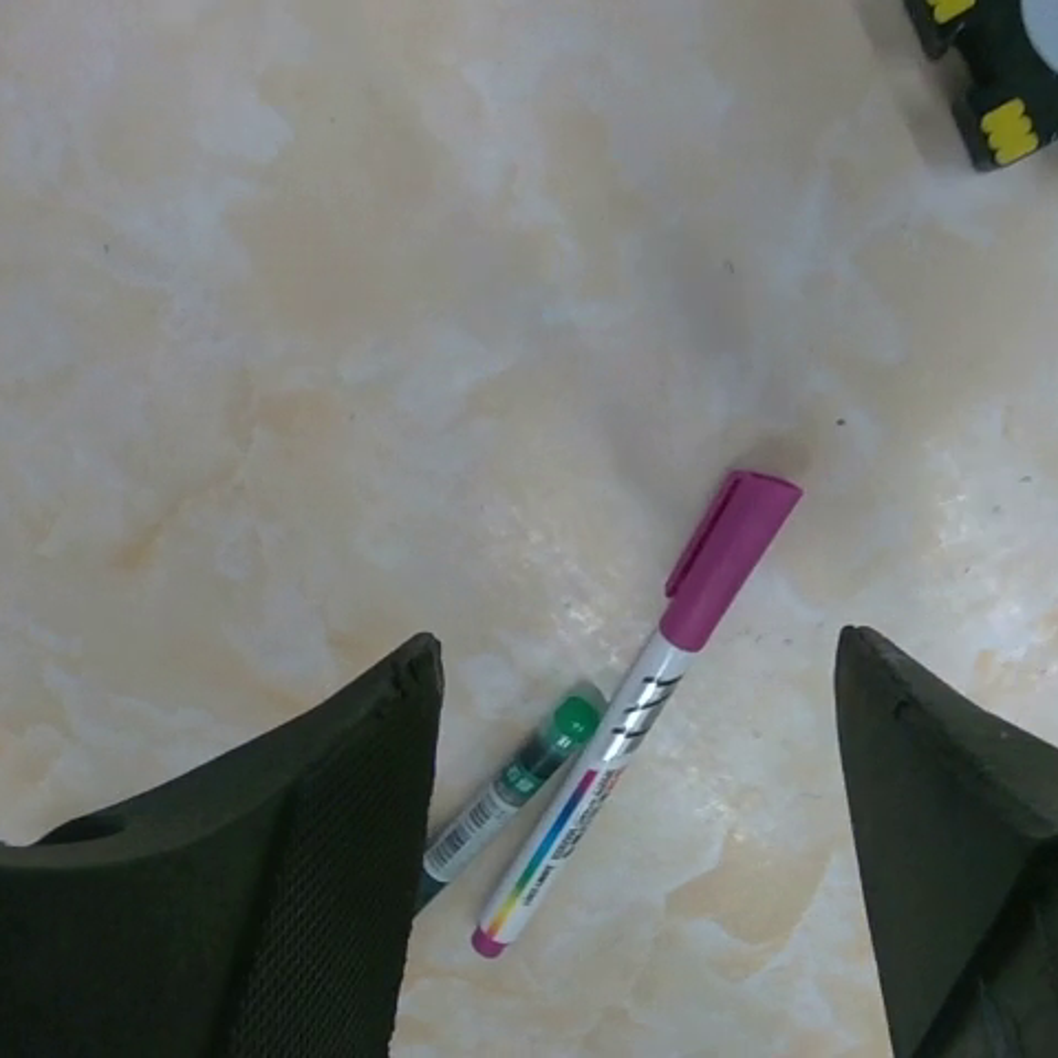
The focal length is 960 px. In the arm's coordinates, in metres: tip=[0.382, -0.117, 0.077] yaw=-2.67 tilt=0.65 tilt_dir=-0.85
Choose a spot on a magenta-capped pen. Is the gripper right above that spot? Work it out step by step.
Magenta-capped pen: pixel (757, 497)
Where the gripper would land: (691, 564)
Offset right in the picture: about 0.013 m
Offset up in the picture: about 0.015 m
Picture right, in the arm's axes = (cos(yaw), sin(yaw)) = (cos(-2.67), sin(-2.67)) = (-0.891, -0.454)
Picture up, in the arm's axes = (-sin(yaw), cos(yaw)) = (0.454, -0.891)
Move = offset right * picture right + offset up * picture up = 0.013 * (-0.891, -0.454) + 0.015 * (0.454, -0.891) = (-0.005, -0.019) m
New position = tip + move = (0.382, -0.117) + (-0.005, -0.019) = (0.377, -0.136) m
Length of the move = sqrt((-0.005)^2 + (-0.019)^2) = 0.01965 m
Lined up (within 0.02 m)? 0.01965 < 0.02, so yes
